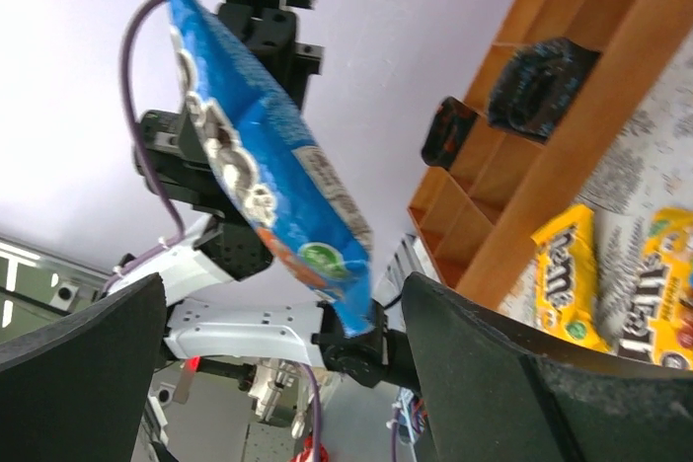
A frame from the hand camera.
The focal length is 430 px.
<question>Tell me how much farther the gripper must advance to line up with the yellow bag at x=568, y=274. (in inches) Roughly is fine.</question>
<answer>4 in</answer>
